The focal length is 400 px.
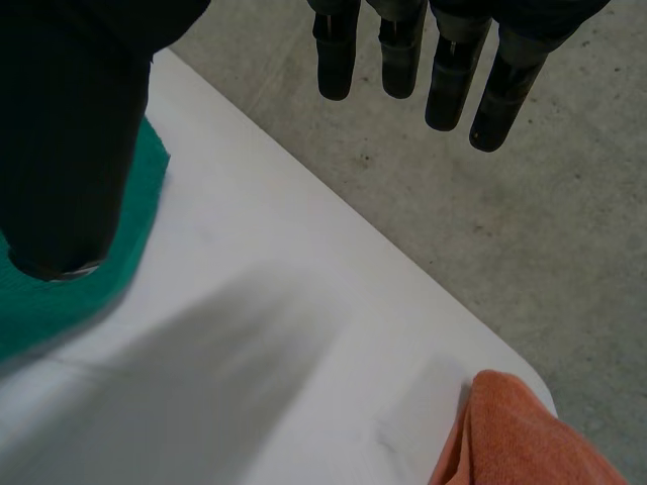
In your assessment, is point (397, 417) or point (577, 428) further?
point (577, 428)

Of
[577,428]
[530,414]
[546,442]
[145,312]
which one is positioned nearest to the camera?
[145,312]

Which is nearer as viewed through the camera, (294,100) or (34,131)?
(34,131)

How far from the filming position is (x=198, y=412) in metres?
0.217

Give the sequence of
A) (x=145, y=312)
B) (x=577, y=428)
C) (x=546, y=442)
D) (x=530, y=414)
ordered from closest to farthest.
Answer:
(x=145, y=312) → (x=546, y=442) → (x=530, y=414) → (x=577, y=428)

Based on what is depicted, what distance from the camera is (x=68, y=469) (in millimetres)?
164

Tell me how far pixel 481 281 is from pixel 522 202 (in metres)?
0.134

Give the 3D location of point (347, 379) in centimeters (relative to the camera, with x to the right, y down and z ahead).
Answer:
(2.2, 11.1, 31.5)

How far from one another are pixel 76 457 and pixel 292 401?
12.9 cm

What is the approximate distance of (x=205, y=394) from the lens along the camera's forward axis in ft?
0.749

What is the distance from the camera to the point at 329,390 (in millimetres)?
293

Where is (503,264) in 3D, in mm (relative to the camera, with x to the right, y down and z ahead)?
(279, 38, 602)

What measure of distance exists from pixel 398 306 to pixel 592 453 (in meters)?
0.221

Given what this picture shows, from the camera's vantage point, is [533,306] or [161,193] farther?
[533,306]

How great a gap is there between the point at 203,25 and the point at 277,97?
0.587 ft

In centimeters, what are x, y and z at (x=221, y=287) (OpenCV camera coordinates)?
(-7.5, 3.7, 30.5)

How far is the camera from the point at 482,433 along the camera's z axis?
0.299 metres

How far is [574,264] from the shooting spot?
1.865 ft

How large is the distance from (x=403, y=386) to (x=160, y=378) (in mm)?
219

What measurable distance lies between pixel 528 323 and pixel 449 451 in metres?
0.369

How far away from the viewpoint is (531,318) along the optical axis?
608 mm

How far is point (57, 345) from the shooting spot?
0.199 meters

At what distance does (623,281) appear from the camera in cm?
55.2
